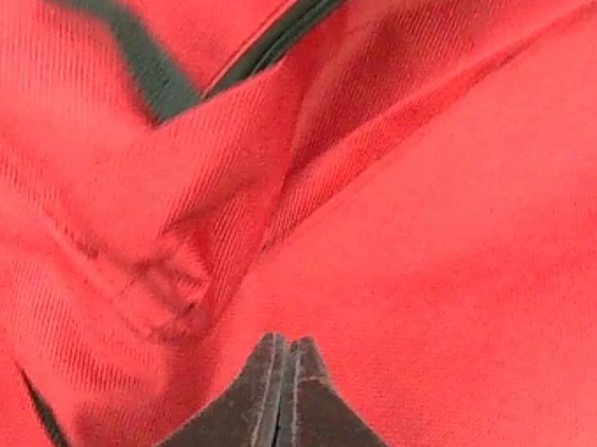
the point at (499,243) → the point at (94,178) length (millimeters): 107
Distance (the point at (199,111), the point at (316,238)) (millimeters): 52
the point at (316,238) camera depth (millimeters): 190
